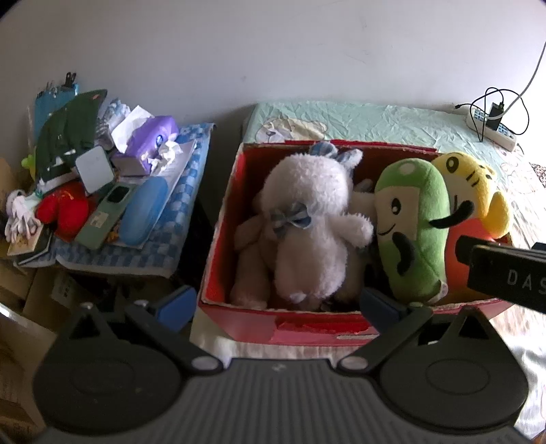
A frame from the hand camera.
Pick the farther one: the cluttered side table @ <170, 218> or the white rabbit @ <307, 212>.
the cluttered side table
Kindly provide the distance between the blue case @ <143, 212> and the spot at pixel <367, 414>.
43.0 cm
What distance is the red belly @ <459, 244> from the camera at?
14.0 cm
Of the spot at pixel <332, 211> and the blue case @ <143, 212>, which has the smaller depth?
the spot at pixel <332, 211>
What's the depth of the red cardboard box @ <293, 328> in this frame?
17.3 cm
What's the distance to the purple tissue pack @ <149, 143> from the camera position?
46.4 cm
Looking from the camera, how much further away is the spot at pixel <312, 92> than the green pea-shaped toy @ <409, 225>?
39.8 cm
